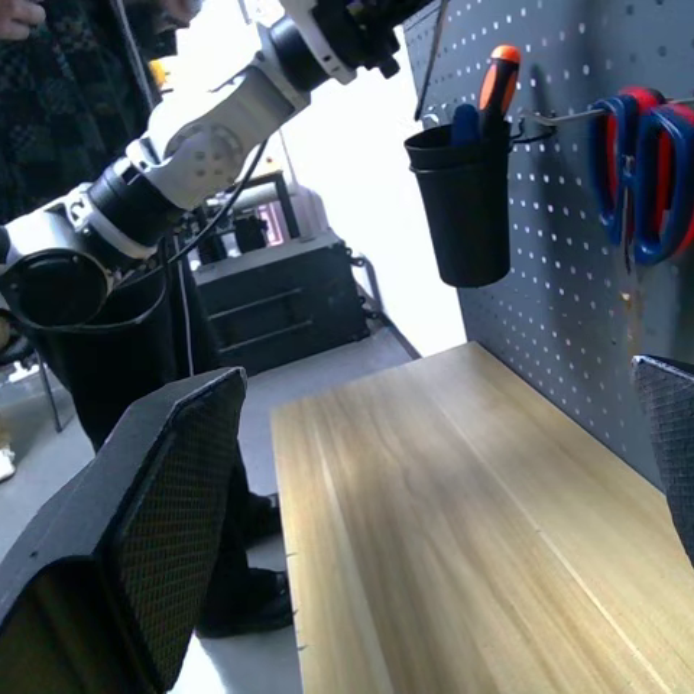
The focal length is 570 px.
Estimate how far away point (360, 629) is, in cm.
37.9
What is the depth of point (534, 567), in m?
0.390
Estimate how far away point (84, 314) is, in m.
0.393
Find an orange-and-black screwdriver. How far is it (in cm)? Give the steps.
Pixel: (499, 80)
Edges: (485, 130), (511, 46)
Size in pixels = sqrt((511 - 485)^2 + (130 - 46)^2) = 88 px
Physical size: about 5.9 cm
Depth = focal length * physical size / size in pixels = 570 * 5.9 / 88 = 38.2 cm
